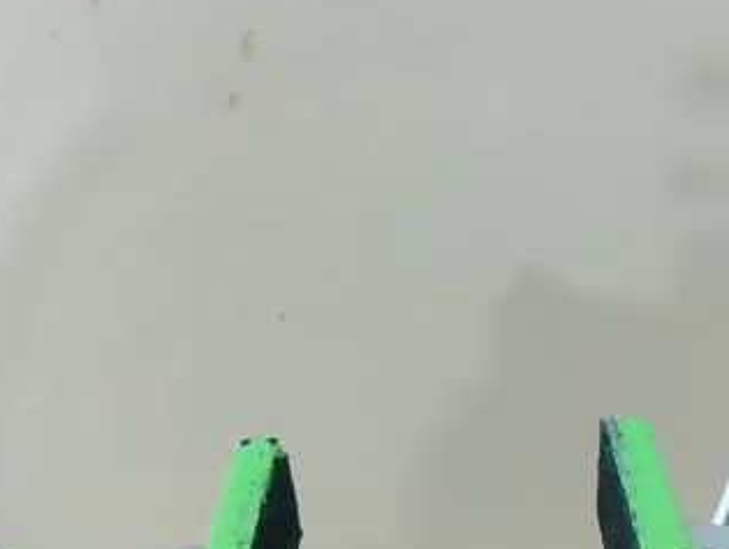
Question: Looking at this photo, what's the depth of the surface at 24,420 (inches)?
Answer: Around 15.5 inches

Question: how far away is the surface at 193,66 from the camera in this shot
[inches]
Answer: Around 13.0 inches

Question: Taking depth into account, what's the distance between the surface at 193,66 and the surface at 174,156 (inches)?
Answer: Around 1.5 inches

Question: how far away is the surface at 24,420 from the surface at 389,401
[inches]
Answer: Around 7.6 inches

